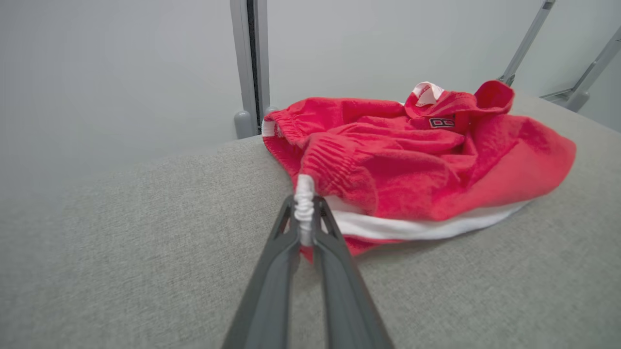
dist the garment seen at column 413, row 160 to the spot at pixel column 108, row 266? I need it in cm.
20.0 cm

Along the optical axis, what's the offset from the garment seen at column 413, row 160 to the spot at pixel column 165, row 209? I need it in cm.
3.8 cm

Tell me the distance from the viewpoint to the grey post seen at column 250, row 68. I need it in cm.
50.4 cm

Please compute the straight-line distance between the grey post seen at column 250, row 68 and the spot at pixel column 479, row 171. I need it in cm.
47.8 cm

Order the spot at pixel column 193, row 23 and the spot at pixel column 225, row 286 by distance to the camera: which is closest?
The spot at pixel column 225, row 286

